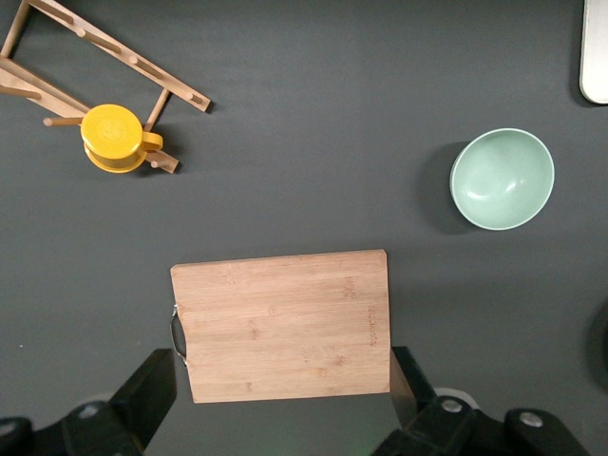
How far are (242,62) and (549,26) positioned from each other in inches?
16.54

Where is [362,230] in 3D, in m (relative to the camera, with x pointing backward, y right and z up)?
(-0.557, 0.084, 0.002)

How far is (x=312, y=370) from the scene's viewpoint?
23.35 inches

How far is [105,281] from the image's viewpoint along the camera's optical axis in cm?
58.6

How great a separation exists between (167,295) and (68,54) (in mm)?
378

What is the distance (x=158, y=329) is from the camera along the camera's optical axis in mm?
600

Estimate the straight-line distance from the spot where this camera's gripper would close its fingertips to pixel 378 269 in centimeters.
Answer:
40.8

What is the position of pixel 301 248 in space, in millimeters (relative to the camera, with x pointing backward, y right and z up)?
(-565, -8, -25)

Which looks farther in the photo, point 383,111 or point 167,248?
point 167,248

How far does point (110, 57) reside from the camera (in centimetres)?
51.6

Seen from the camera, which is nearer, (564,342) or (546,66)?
(546,66)

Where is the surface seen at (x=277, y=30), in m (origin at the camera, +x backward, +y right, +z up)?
(-0.505, -0.040, 0.278)

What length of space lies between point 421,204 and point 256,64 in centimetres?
31.1

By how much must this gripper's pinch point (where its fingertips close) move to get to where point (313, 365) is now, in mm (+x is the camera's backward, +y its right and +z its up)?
(-426, 20, -152)

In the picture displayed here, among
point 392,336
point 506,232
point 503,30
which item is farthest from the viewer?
point 392,336

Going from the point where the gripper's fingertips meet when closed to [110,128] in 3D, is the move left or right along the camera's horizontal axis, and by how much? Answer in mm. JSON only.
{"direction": "left", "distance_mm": 224}

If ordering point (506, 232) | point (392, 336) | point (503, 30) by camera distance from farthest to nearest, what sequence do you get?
point (392, 336), point (506, 232), point (503, 30)

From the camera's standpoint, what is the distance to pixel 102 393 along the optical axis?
0.628 m

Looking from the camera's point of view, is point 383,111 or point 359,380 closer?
point 383,111

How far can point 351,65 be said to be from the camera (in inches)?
20.12

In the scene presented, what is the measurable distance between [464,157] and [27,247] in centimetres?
67.8

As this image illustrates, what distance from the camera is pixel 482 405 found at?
61.0 cm

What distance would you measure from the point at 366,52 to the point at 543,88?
0.831ft

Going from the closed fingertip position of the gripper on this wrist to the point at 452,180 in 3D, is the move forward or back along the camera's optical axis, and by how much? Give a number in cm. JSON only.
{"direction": "forward", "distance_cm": 32.6}

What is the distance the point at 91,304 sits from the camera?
0.595 metres

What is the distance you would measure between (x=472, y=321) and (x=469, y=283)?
6.4 cm

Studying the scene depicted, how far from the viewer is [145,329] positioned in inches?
23.66
